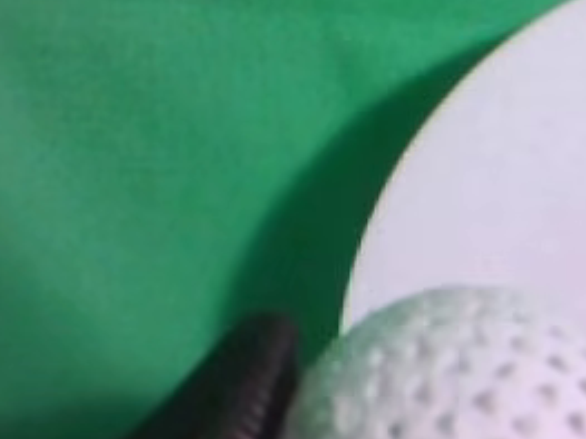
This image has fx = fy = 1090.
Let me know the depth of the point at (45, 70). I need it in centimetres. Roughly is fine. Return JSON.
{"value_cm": 19}
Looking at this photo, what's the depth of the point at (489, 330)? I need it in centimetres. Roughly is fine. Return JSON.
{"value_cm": 10}
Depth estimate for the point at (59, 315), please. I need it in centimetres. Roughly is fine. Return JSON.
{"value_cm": 19}
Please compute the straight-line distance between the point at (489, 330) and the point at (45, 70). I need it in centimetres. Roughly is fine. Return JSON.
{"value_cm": 11}
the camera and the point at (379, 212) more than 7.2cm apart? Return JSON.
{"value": true}
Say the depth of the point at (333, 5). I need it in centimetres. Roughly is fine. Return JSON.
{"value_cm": 18}
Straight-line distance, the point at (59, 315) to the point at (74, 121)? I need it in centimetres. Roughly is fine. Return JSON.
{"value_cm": 3}
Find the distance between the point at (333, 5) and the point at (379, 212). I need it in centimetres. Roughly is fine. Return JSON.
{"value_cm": 4}
